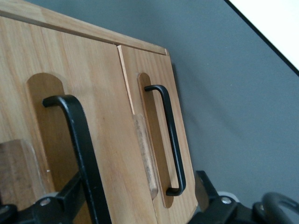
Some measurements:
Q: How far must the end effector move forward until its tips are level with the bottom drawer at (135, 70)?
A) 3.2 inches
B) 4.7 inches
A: B) 4.7 inches
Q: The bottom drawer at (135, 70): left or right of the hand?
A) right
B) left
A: B) left
